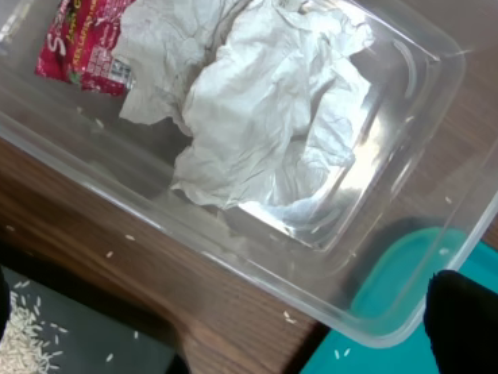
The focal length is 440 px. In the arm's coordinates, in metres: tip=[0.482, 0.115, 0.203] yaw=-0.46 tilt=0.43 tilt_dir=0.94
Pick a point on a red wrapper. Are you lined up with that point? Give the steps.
Red wrapper: pixel (77, 62)
Where the gripper would land: (194, 181)
Error right in the image ≈ -0.070 m
Error up in the image ≈ 0.070 m
Image right, in the arm's axes = (cos(yaw), sin(yaw)) = (cos(-0.46), sin(-0.46)) = (0.896, -0.444)
Image up, in the arm's axes = (-sin(yaw), cos(yaw)) = (0.444, 0.896)
Move = error right × image right + error up × image up = -0.070 × (0.896, -0.444) + 0.070 × (0.444, 0.896) = (-0.032, 0.094) m
New position = tip + move = (0.482, 0.115) + (-0.032, 0.094) = (0.450, 0.209) m
Distance to move = √((-0.032)² + 0.094²) = 0.099 m
Lined up (within 0.02 m)? 0.099 ≥ 0.02, so no
